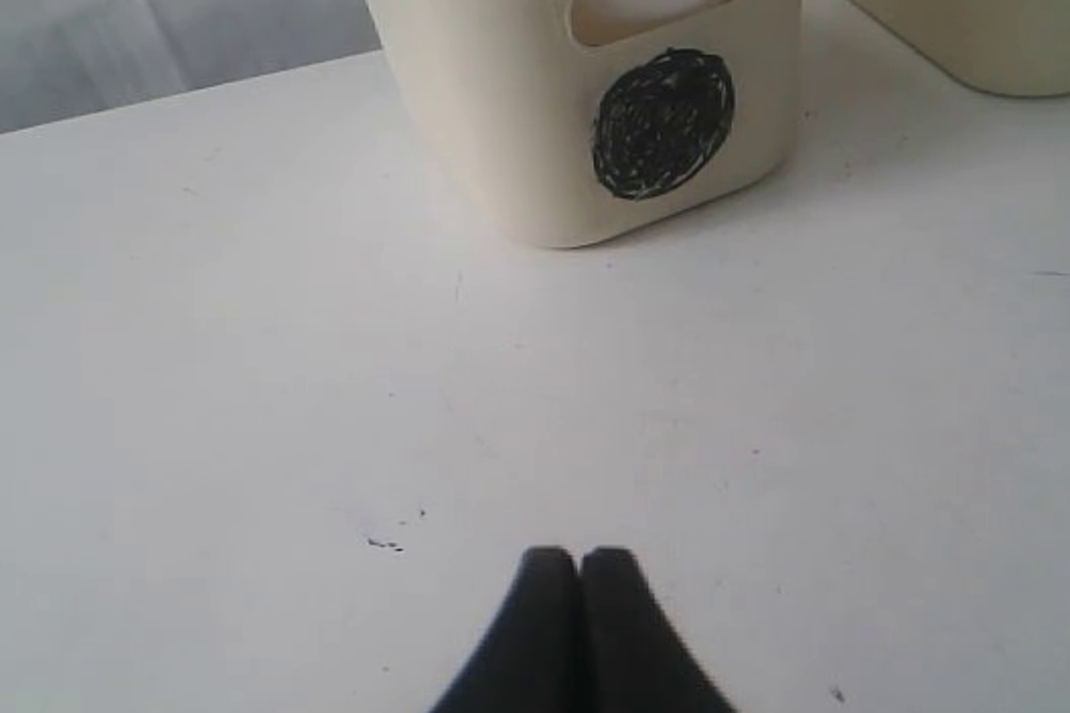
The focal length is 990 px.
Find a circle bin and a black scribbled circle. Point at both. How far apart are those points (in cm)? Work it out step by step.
Circle bin: pixel (588, 124), depth ≈ 41.7 cm
Black scribbled circle: pixel (663, 120), depth ≈ 43.0 cm
Difference across the image ≈ 3.3 cm
Depth difference = 43.0 - 41.7 = 1.3 cm
Straight-line distance = sqrt(difference across the image^2 + depth difference^2) = sqrt(3.3^2 + 1.3^2) = 3.5 cm
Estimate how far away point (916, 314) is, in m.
0.39
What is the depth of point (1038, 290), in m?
0.39
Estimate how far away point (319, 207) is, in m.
0.54
